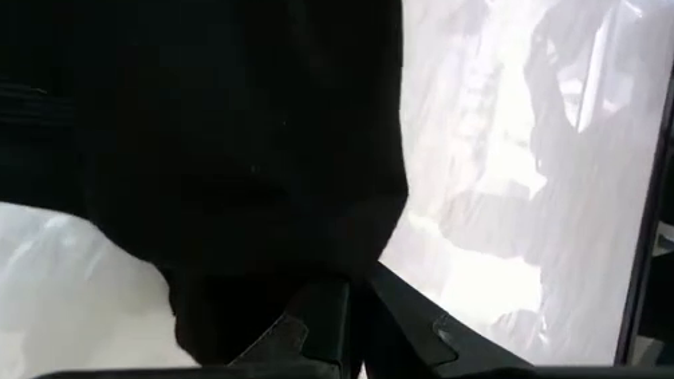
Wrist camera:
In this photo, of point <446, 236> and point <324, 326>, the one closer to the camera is point <324, 326>.
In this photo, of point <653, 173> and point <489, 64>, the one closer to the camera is point <489, 64>.
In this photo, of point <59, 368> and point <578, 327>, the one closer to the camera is point <59, 368>.
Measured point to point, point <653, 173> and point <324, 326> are 38 cm apart.
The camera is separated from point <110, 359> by 16 cm.
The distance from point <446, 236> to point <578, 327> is 14 cm.
